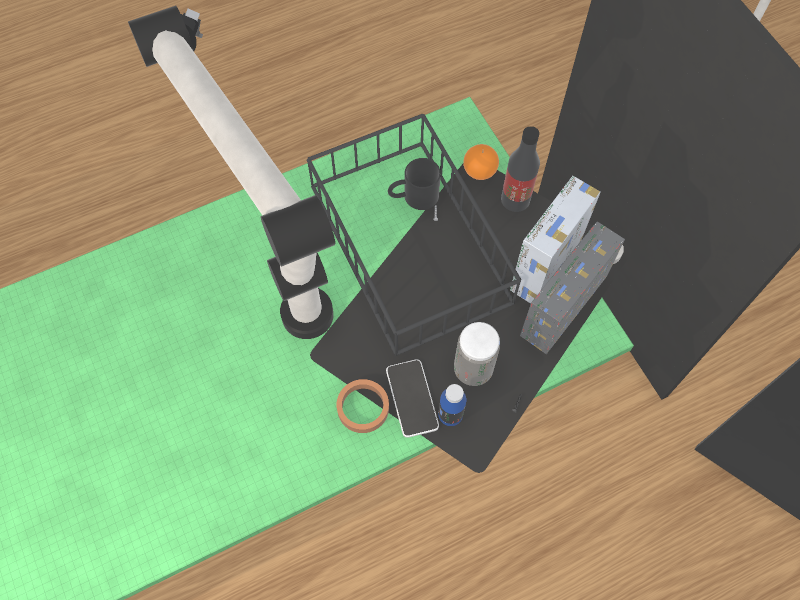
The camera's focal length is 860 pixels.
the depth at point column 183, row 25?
1.4 m.

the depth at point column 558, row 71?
2.8 m.

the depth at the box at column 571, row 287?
1.5 m.

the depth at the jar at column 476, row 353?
1.5 m.

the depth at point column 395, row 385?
1.6 m.

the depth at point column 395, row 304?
1.7 m.

